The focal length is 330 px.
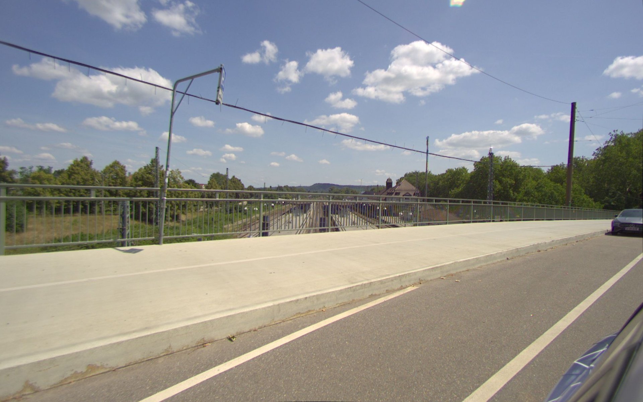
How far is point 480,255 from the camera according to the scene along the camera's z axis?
7.76 metres

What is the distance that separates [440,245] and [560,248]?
5.32 metres

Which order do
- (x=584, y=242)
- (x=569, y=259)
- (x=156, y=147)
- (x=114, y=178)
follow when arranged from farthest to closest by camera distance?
(x=114, y=178), (x=156, y=147), (x=584, y=242), (x=569, y=259)

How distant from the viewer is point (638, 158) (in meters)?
65.4

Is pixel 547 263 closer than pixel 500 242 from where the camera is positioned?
Yes

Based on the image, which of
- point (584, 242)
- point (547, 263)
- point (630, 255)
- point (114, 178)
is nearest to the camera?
point (547, 263)

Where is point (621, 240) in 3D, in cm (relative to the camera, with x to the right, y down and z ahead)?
(1310, 177, 1431)

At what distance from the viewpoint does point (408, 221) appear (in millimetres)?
13726

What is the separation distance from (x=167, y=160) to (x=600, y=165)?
269 feet

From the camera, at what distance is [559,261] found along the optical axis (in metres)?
8.49

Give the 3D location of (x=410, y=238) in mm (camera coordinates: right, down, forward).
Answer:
(2738, 1180, 9791)

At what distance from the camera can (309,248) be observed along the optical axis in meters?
7.60

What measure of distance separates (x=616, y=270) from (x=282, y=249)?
750 cm

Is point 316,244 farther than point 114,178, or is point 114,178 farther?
point 114,178

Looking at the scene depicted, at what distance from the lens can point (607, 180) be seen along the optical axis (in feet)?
206

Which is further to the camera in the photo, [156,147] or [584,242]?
[156,147]

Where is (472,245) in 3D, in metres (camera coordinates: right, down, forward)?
(4.23, 1.28, 9.07)

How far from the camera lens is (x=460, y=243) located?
942cm

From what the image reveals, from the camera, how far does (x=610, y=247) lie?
11518 mm

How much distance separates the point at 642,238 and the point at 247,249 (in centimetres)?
1857

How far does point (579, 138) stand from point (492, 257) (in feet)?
110

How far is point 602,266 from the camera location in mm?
7854

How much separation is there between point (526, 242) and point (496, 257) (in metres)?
2.81
